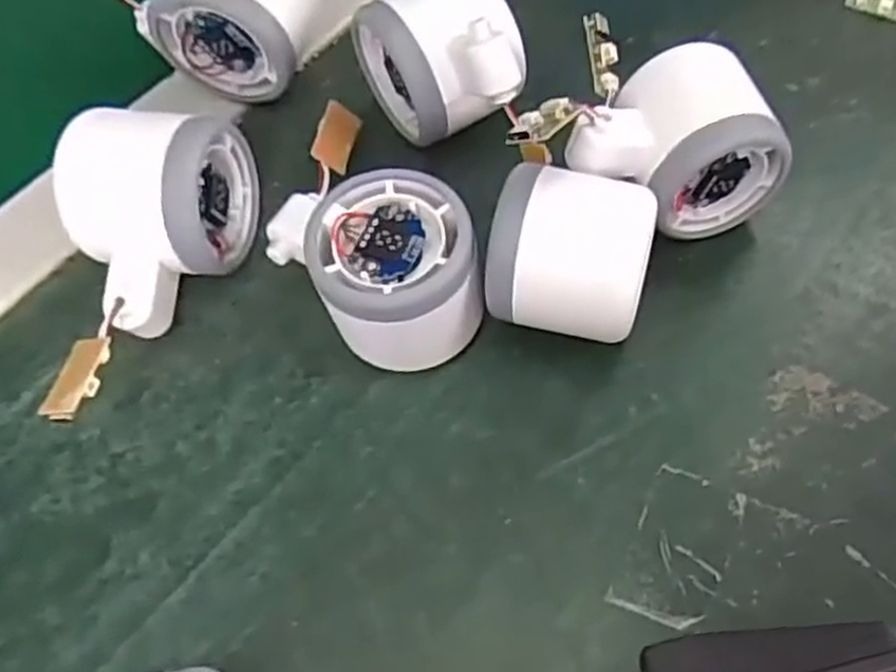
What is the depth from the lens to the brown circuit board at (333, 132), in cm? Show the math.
Edges: (345, 106), (324, 167)
True size parallel to the image plane ≈ 2.7 cm
Apparent size = √((345 − 324)² + (167 − 106)²) = 65 px
Focal length ≈ 800 px
Distance from the camera = focal length × true size ÷ apparent size = 800 × 2.7 ÷ 65 = 33.2 cm
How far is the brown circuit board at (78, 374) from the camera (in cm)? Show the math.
Edges: (102, 337), (56, 421)
True size parallel to the image plane ≈ 3.2 cm
Apparent size = √((102 − 56)² + (421 − 337)²) = 96 px
Distance from the camera = focal length × true size ÷ apparent size = 800 × 3.2 ÷ 96 = 26.7 cm
